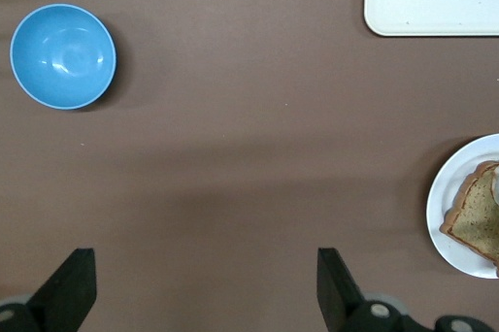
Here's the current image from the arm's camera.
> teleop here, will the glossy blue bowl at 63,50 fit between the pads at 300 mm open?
yes
